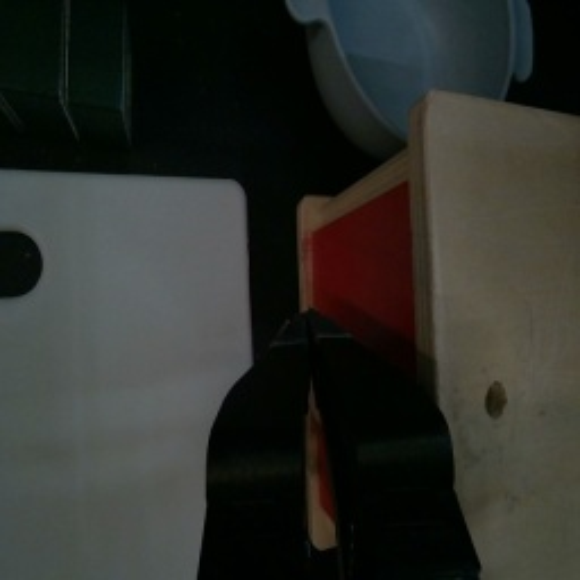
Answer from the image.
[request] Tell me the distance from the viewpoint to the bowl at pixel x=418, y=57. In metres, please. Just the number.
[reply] 0.238
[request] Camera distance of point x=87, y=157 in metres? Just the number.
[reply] 0.177
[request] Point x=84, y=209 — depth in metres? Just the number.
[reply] 0.176
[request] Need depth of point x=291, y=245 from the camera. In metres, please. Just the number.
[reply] 0.213
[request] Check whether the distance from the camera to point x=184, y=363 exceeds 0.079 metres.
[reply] yes
